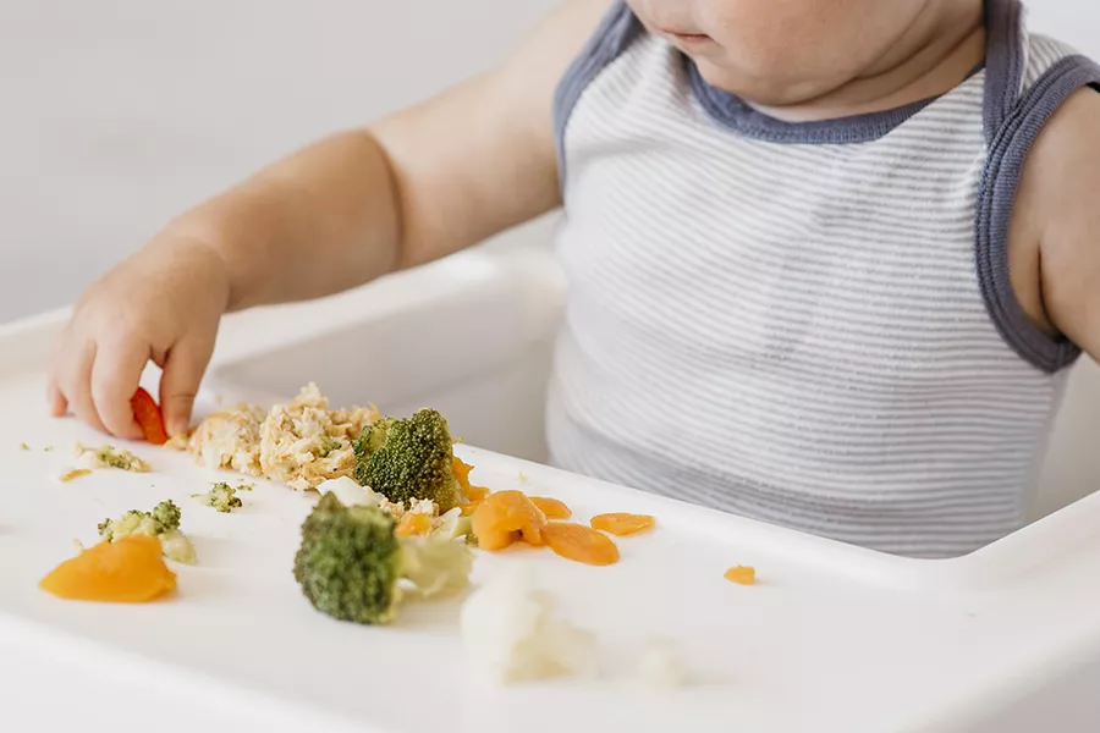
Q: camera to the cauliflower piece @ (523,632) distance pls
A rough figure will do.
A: 33 in
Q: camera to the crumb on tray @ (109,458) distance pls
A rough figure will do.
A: 41 in
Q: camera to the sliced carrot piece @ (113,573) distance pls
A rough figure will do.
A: 35 in
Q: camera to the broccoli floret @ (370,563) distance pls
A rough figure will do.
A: 34 in
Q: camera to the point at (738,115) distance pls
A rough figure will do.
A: 49 in
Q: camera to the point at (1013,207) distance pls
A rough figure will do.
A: 45 in
